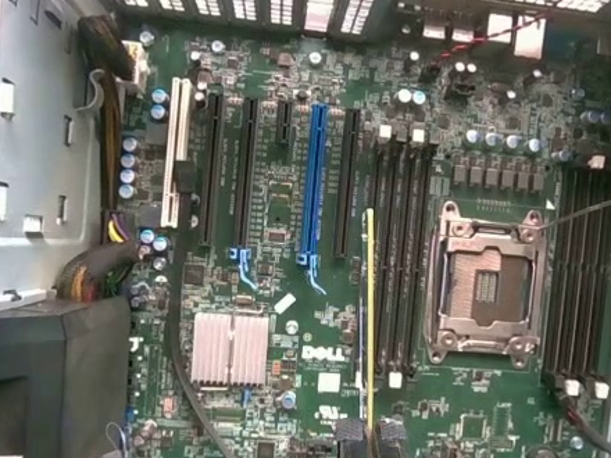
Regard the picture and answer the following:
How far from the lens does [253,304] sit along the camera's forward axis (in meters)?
0.335

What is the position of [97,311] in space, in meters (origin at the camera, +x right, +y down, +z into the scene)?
(-0.096, 0.038, 0.256)

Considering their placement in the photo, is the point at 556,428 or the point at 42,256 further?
the point at 556,428

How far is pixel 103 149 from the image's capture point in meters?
0.321

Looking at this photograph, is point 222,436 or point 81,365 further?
point 222,436

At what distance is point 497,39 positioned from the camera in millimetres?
318

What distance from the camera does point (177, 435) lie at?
0.331 meters

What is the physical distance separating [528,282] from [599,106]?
12.4 centimetres

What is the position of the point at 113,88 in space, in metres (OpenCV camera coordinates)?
(-0.102, -0.074, 0.302)

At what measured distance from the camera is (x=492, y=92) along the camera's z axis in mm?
345

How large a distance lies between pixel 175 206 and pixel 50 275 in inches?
3.23

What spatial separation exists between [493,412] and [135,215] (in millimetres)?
256

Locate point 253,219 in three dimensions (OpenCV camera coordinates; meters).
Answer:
(-0.031, -0.005, 0.337)

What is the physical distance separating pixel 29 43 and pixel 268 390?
221 millimetres

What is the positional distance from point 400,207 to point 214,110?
125mm

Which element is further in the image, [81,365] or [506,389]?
[506,389]

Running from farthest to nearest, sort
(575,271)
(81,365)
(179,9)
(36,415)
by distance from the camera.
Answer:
1. (575,271)
2. (179,9)
3. (81,365)
4. (36,415)

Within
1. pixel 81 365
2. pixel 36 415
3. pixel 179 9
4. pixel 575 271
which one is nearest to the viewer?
pixel 36 415

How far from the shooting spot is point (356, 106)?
341 millimetres

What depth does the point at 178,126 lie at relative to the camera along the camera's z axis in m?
0.324

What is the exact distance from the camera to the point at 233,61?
33.8 cm

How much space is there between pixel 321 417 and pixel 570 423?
155mm

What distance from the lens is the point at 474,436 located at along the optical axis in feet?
1.115
